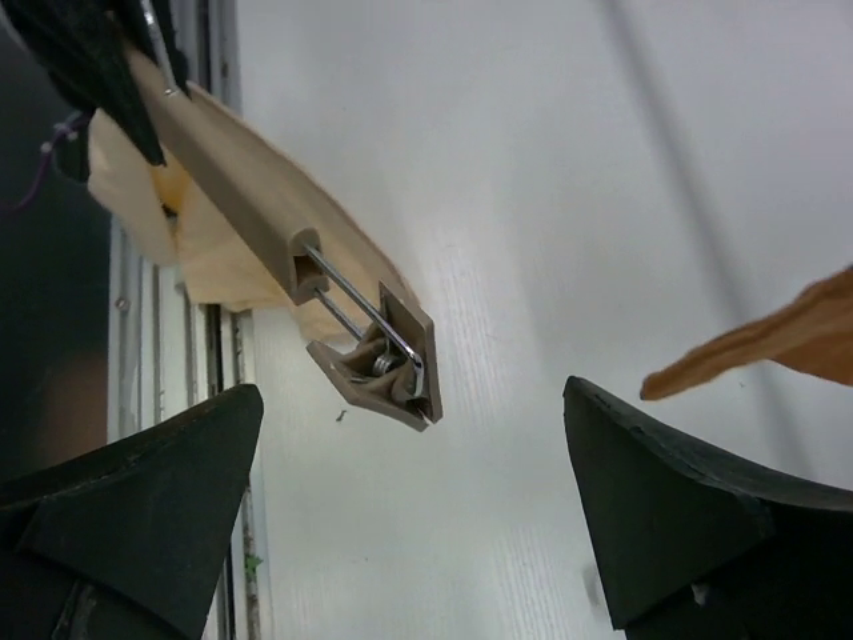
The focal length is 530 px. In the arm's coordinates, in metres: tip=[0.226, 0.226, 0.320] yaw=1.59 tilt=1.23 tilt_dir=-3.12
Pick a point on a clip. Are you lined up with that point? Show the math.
Clip: pixel (393, 362)
Where the gripper would land if lowered straight down: (410, 391)
Error right in the picture ≈ -0.004 m
Error up in the picture ≈ 0.005 m
Picture right, in the arm's axes = (cos(yaw), sin(yaw)) = (cos(1.59), sin(1.59)) = (-0.019, 1.000)
Picture up, in the arm's axes = (-sin(yaw), cos(yaw)) = (-1.000, -0.019)
Move = error right × picture right + error up × picture up = -0.004 × (-0.019, 1.000) + 0.005 × (-1.000, -0.019) = (-0.005, -0.004) m
Goal = tip + move = (0.226, 0.226) + (-0.005, -0.004) = (0.221, 0.222) m
Distance to move = √((-0.005)² + (-0.004)²) = 0.006 m
Lined up (within 0.02 m)? 0.006 < 0.02, so yes
